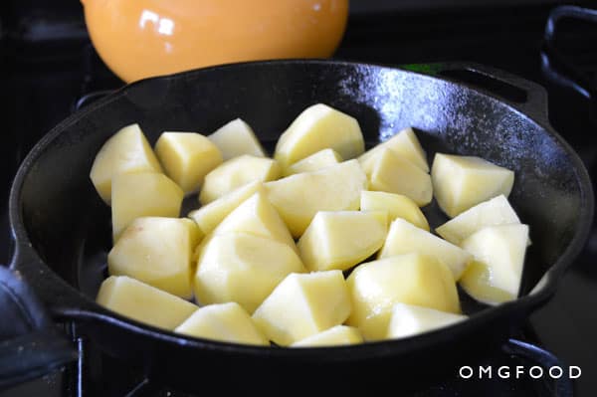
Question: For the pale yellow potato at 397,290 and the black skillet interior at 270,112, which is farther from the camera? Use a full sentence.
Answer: Out of the pale yellow potato at 397,290 and the black skillet interior at 270,112, the one further from the camera is the black skillet interior.

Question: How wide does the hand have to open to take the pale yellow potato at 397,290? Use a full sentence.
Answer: To fit around the pale yellow potato at 397,290, the fingers should spread 45mm.

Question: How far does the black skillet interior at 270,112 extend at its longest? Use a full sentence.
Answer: Lengthwise, the black skillet interior at 270,112 comes in at around 286mm.

